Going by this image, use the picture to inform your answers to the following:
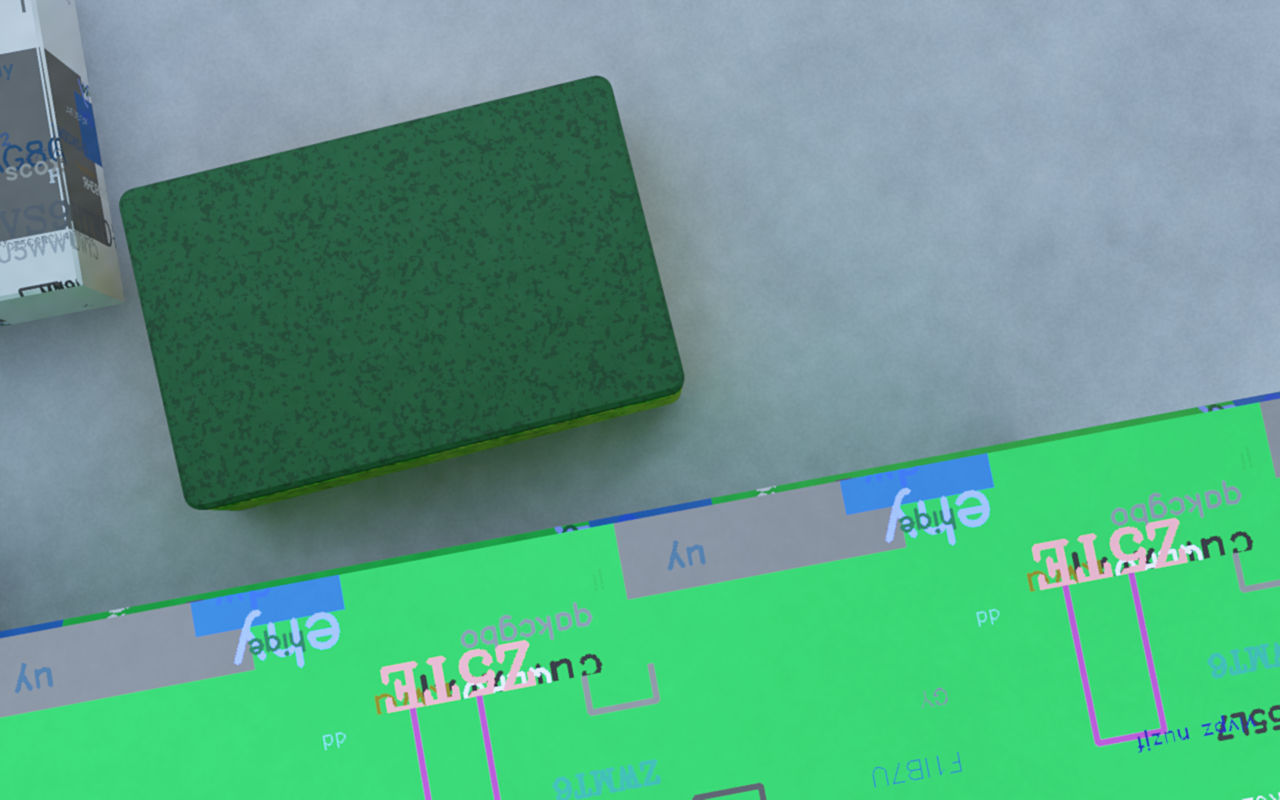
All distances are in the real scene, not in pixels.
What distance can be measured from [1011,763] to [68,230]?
0.23m

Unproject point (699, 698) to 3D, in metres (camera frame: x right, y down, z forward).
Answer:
(0.007, 0.033, 0.171)

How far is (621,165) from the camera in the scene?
1.017 feet

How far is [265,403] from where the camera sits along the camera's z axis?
307mm

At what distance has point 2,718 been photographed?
0.17m

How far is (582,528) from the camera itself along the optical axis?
6.81 inches

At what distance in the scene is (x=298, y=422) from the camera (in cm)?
30.6

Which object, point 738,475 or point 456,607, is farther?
point 738,475

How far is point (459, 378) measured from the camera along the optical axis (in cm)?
30.7

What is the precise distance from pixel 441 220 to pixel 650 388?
0.178ft

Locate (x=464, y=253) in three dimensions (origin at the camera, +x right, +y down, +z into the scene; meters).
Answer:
(-0.035, -0.030, 0.309)

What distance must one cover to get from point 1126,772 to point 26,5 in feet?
0.87

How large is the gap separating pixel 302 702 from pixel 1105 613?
91 millimetres

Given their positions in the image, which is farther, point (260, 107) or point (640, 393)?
point (260, 107)

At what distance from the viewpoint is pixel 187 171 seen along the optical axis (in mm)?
342

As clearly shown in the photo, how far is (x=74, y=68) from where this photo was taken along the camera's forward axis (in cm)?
33.5

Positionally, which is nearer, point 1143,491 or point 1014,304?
point 1143,491

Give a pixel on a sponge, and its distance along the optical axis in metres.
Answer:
(401, 296), 0.308 metres
